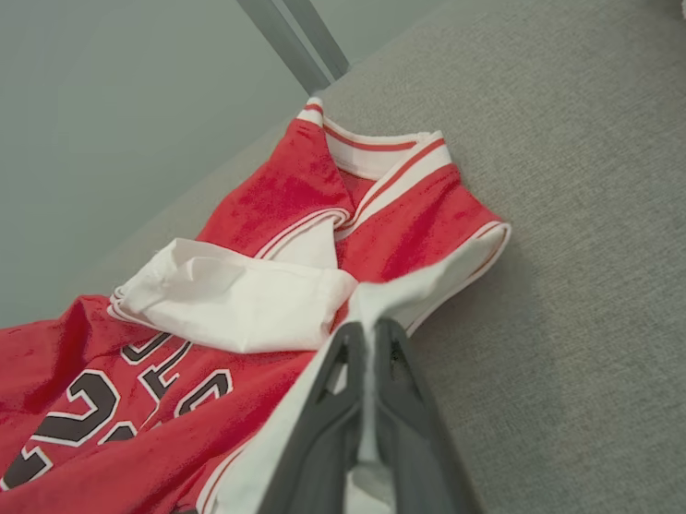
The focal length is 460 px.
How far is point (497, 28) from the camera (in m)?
0.285
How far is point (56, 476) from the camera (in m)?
0.223
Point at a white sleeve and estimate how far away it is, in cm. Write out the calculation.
Location: (240, 303)
Edge pixels: (222, 349), (240, 254)
Size in the image = √((240 − 222)² + (349 − 254)²) = 97 px
Physical size ≈ 5.0 cm
Distance = focal length × physical size / size in the image = 460 × 5.0 / 97 = 23.7 cm
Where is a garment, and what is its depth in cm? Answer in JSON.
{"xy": [109, 409], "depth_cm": 26.8}
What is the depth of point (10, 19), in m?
0.556
